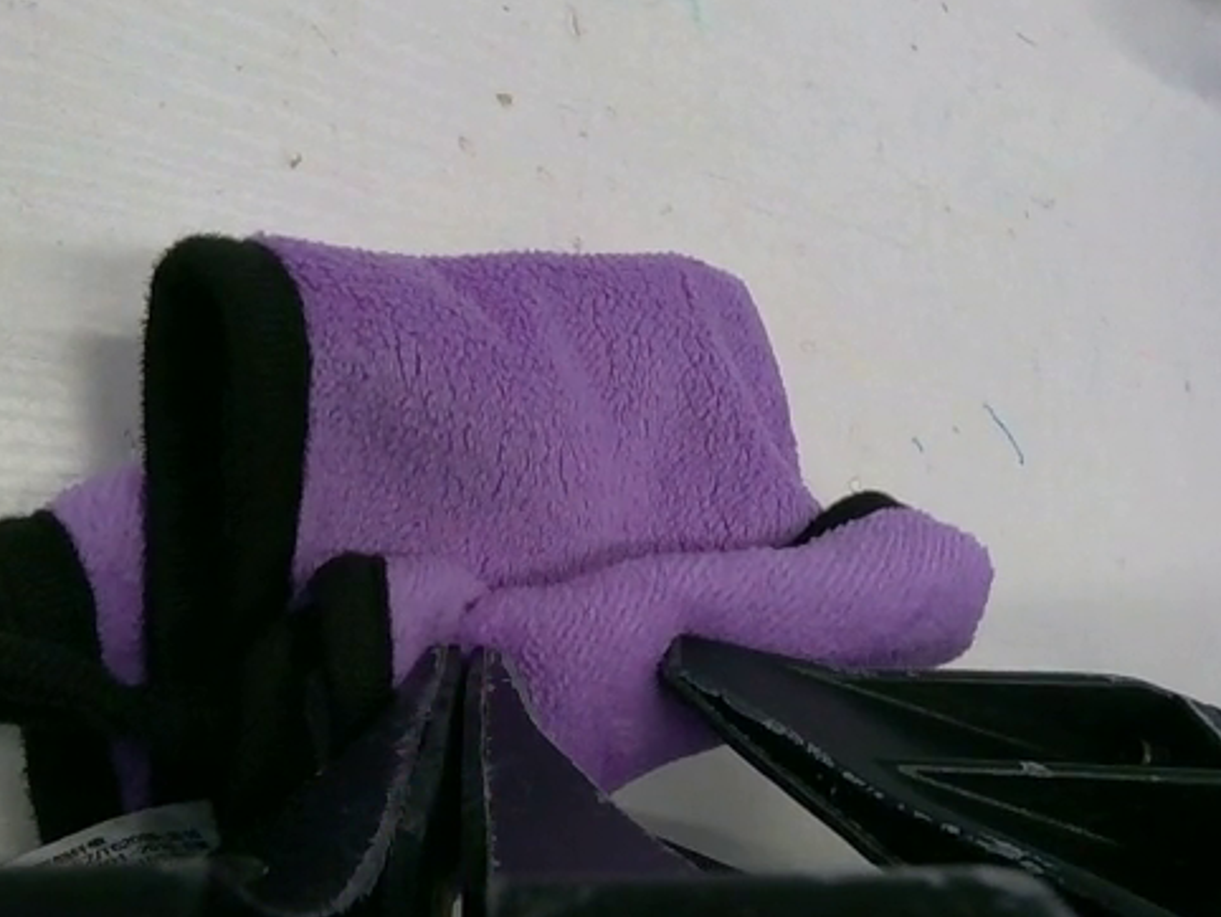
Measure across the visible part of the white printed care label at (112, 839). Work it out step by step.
Real size ~ 2.2 cm
Opposite edges: (37, 849), (216, 827)
Size in the image = sqrt((216 - 37)**2 + (849 - 827)**2) = 180 px
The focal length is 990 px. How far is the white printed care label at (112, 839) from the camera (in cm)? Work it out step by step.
Distance from the camera = focal length * real size / size in the image = 990 * 2.2 / 180 = 12.1 cm
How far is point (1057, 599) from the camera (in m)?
0.289
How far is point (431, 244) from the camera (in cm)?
18.0
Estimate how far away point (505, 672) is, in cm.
13.5
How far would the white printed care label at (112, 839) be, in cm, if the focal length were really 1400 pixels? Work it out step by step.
Distance from the camera = focal length * real size / size in the image = 1400 * 2.2 / 180 = 17.1 cm
